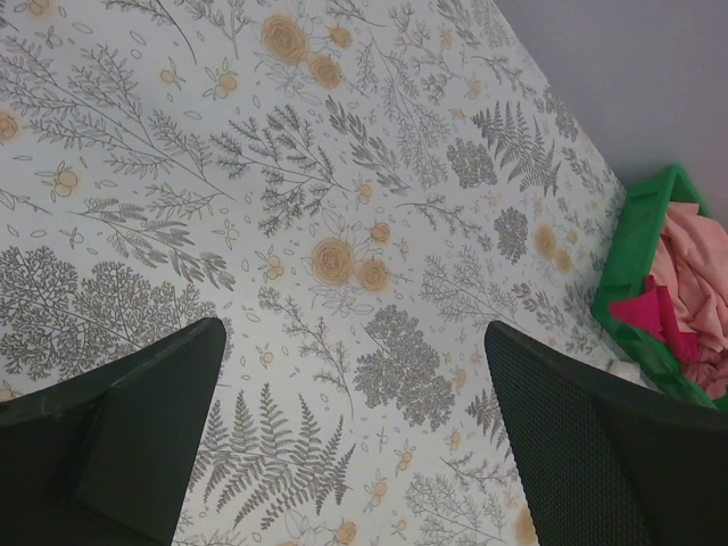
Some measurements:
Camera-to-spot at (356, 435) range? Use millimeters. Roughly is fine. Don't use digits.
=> Three hundred sixty-nine millimetres.
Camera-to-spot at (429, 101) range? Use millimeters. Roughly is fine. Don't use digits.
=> Four hundred thirty-five millimetres.
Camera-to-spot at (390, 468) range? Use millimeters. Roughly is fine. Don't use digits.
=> Three hundred eighty-five millimetres.
